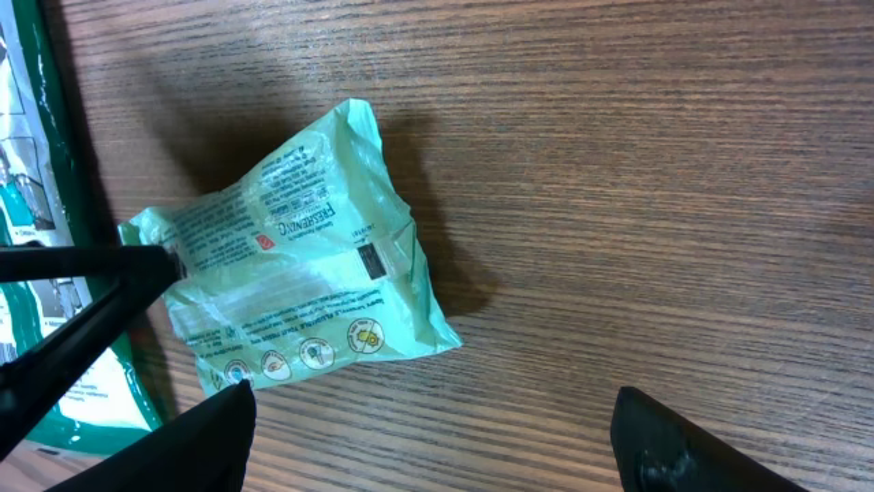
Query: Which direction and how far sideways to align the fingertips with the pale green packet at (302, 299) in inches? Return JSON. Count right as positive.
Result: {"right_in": -1.7}
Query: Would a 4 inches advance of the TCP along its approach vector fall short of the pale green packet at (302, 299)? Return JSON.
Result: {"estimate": false}
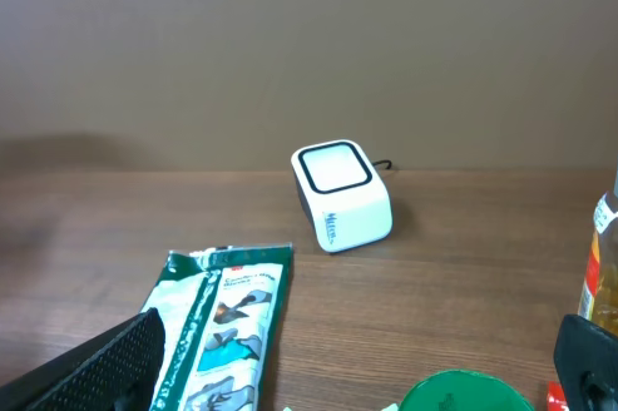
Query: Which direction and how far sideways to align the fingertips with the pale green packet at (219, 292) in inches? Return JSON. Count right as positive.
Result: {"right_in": -5.3}
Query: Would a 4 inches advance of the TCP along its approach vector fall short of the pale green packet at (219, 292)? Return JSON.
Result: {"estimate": true}
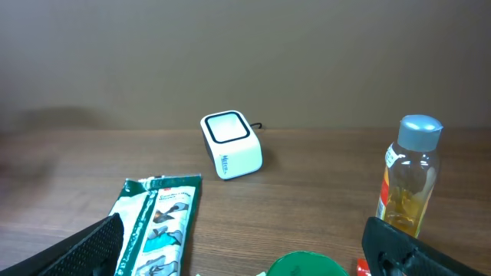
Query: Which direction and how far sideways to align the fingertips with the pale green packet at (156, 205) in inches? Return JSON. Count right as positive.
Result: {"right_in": -5.3}
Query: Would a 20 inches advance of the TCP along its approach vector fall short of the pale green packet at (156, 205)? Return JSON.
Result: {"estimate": false}
